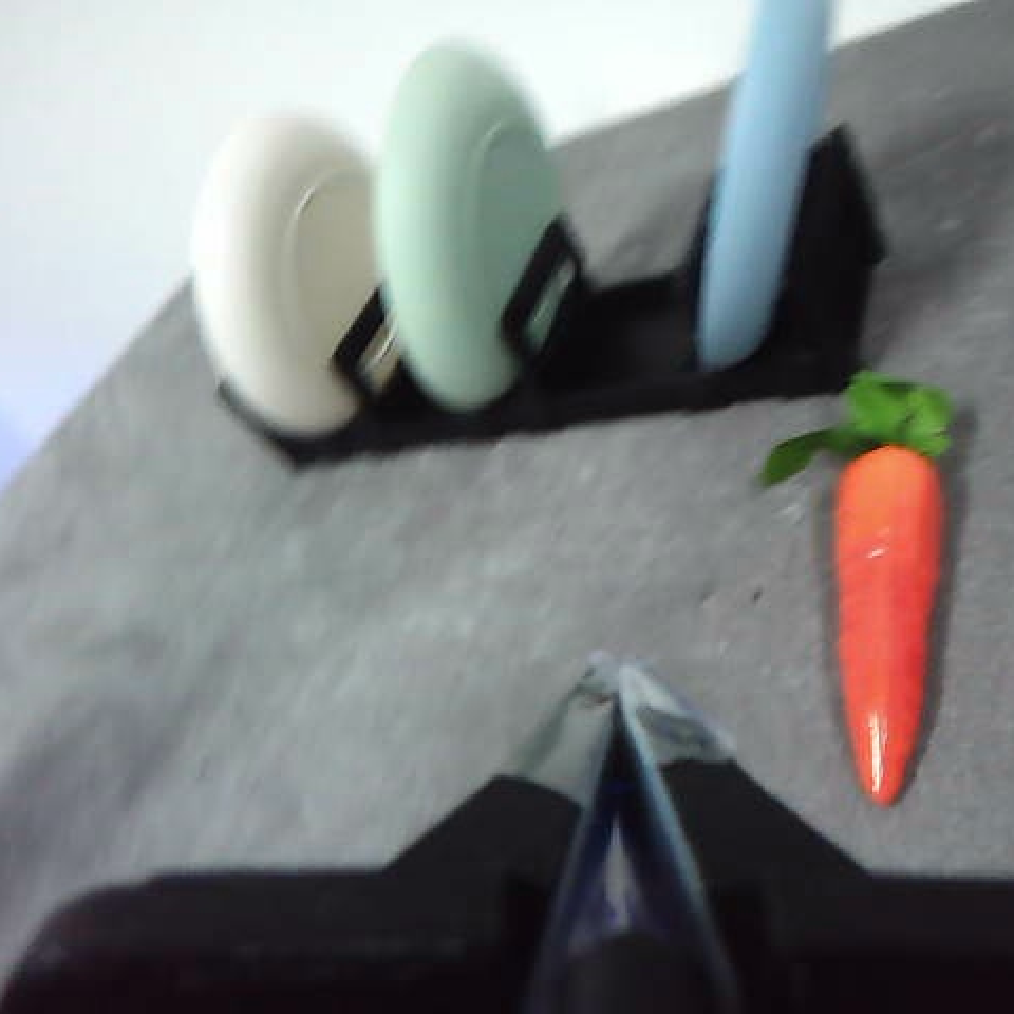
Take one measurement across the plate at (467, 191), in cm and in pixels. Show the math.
True size ≈ 17.6 cm
Edges: (444, 407), (485, 59)
Apparent size = √((485 − 444)² + (407 − 59)²) = 350 px
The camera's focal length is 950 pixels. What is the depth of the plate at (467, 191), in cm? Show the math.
Depth = focal length × true size / apparent size = 950 × 17.6 / 350 = 47.8 cm
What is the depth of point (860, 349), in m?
0.47
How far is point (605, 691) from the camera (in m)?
0.12
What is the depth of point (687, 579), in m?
0.43
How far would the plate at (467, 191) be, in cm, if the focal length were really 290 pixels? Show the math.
Depth = focal length × true size / apparent size = 290 × 17.6 / 350 = 14.6 cm
